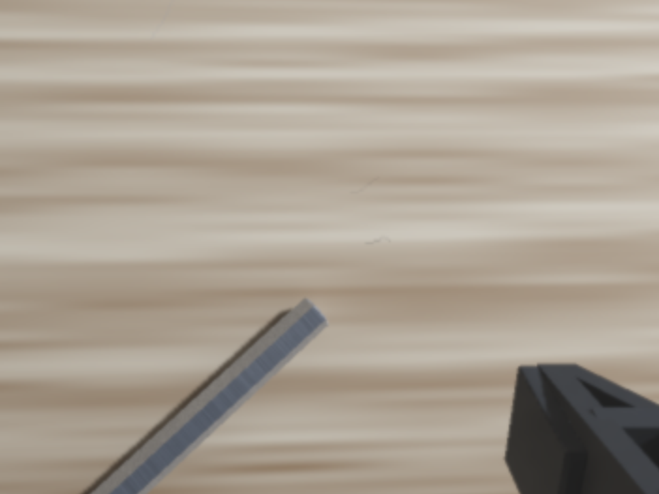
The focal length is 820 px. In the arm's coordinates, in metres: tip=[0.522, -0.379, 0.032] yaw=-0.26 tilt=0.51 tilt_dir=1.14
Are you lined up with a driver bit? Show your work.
Driver bit: pixel (169, 446)
Going straight down, the gripper lands at: (197, 349)
Gap right in the picture ≈ -0.007 m
Gap up in the picture ≈ -0.017 m
Picture right, in the arm's axes = (cos(yaw), sin(yaw)) = (cos(-0.26), sin(-0.26)) = (0.966, -0.257)
Picture up, in the arm's axes = (-sin(yaw), cos(yaw)) = (0.257, 0.966)
Move = gap right · picture right + gap up · picture up = -0.007 · (0.966, -0.257) + (-0.017) · (0.257, 0.966) = (-0.011, -0.015) m
Target = tip + move = (0.522, -0.379) + (-0.011, -0.015) = (0.511, -0.394) m
Length of the move = √((-0.011)² + (-0.015)²) = 0.019 m
Lined up (within 0.02 m)? 0.019 < 0.02, so yes
